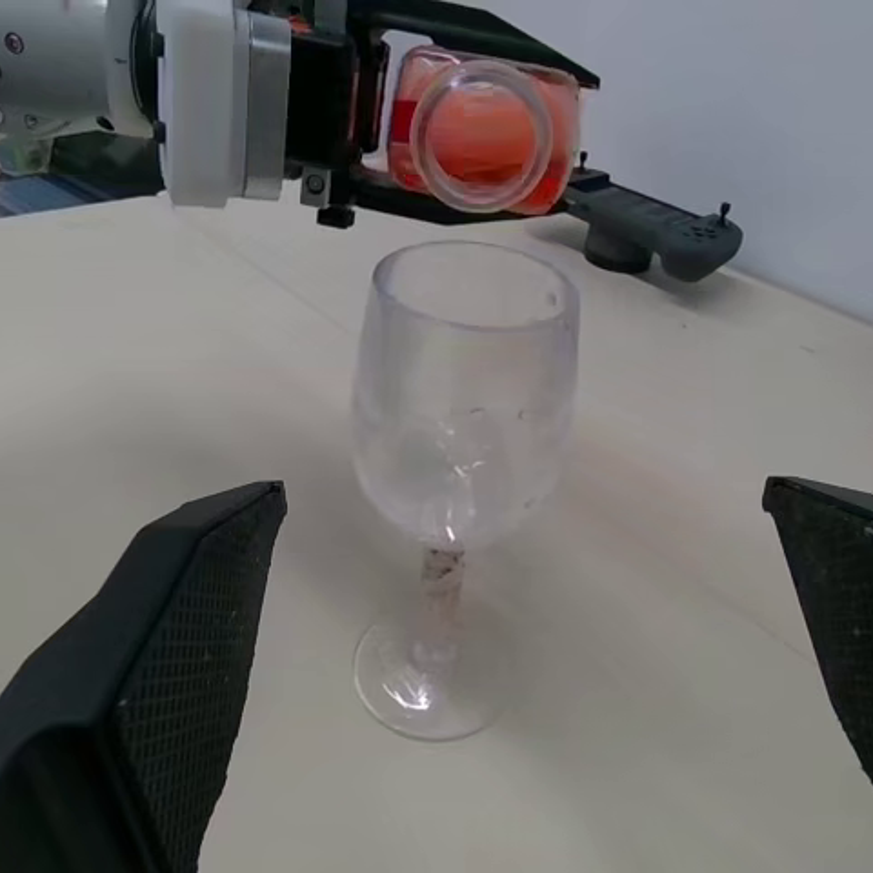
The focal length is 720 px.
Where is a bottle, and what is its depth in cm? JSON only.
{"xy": [486, 131], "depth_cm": 20.2}
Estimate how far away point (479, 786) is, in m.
0.26
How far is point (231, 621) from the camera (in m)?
0.08
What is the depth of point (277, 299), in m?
0.56
